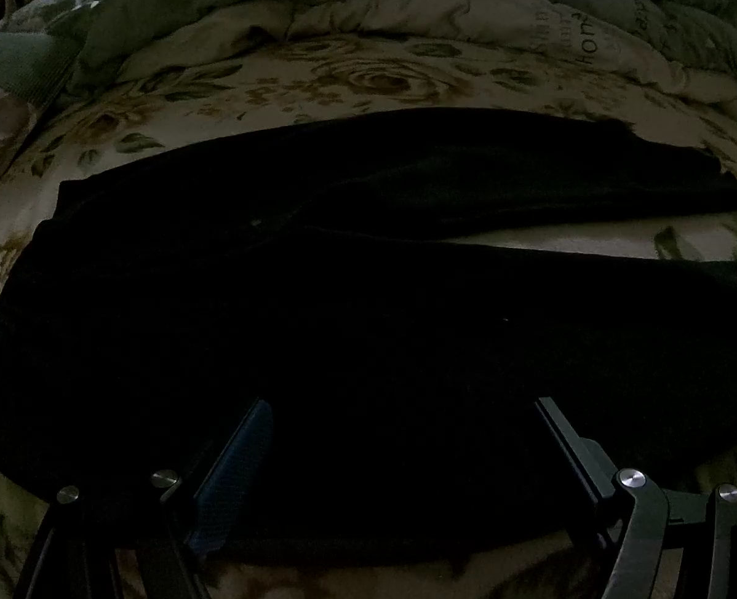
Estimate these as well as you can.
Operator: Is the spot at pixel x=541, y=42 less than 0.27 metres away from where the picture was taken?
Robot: No.
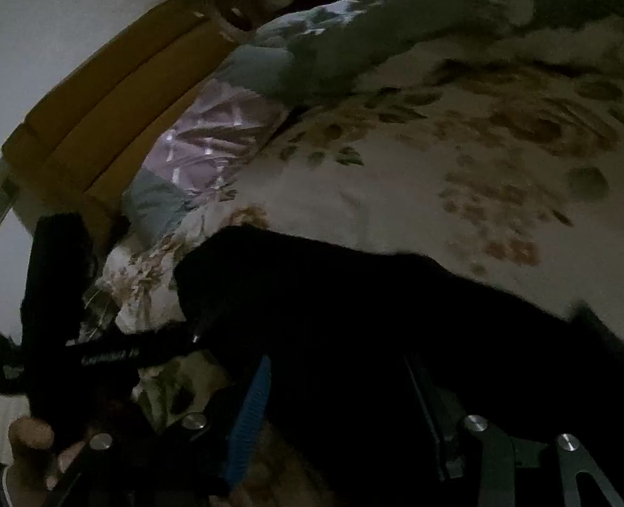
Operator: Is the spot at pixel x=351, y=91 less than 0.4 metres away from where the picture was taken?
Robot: No.
